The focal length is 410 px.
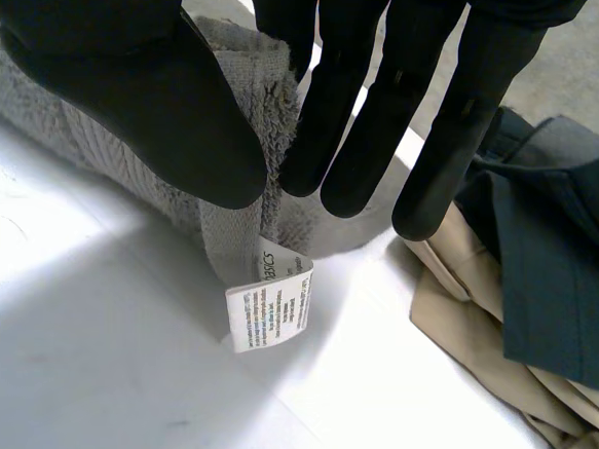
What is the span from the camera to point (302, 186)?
0.13 metres

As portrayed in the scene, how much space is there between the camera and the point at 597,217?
18.1 cm

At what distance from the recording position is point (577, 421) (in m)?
0.22

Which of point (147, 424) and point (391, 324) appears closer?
point (147, 424)

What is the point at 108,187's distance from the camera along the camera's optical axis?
0.17m

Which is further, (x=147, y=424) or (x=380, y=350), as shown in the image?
(x=380, y=350)

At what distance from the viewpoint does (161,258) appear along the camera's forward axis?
16.2 centimetres

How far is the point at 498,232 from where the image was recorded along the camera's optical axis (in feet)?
0.68

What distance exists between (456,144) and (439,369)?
0.15 meters

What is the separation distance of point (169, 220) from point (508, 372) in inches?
8.00

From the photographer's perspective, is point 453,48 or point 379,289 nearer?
point 379,289

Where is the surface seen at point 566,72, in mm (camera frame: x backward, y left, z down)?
(-524, -345, -196)

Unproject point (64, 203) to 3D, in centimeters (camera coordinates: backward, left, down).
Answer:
(-15.4, 9.1, -0.8)

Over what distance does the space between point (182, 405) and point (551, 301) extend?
173 millimetres

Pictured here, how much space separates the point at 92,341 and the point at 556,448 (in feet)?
0.83

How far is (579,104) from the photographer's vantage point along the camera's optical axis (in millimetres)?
530

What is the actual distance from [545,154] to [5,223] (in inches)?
10.18

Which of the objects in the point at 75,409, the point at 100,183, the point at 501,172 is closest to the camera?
the point at 75,409

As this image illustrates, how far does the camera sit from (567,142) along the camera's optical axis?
231 millimetres

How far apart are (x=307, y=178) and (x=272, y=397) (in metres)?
0.08

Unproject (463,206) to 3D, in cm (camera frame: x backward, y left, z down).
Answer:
(-24.2, -9.8, -1.1)

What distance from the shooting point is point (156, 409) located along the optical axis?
0.12 meters

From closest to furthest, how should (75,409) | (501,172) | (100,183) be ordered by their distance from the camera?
(75,409)
(100,183)
(501,172)
